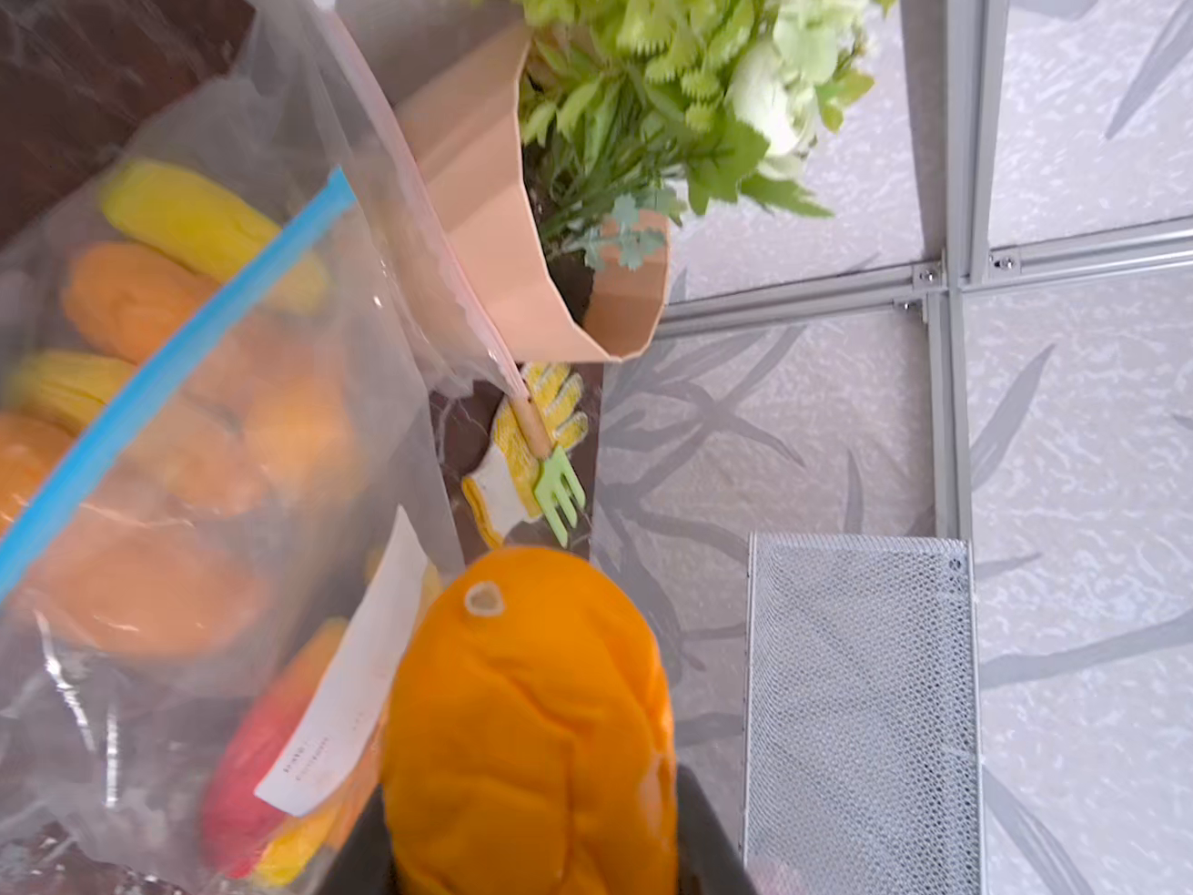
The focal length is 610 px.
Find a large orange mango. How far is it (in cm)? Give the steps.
Position in the image: (530, 715)
Endpoints: (381, 778), (674, 772)
Apparent size = √((674 - 381)² + (778 - 772)²) = 293 px
Real size ≈ 3.6 cm
Distance from the camera = focal length × real size / apparent size = 610 × 3.6 / 293 = 7.5 cm
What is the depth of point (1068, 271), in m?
0.582
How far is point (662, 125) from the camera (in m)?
0.291
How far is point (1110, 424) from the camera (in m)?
0.558
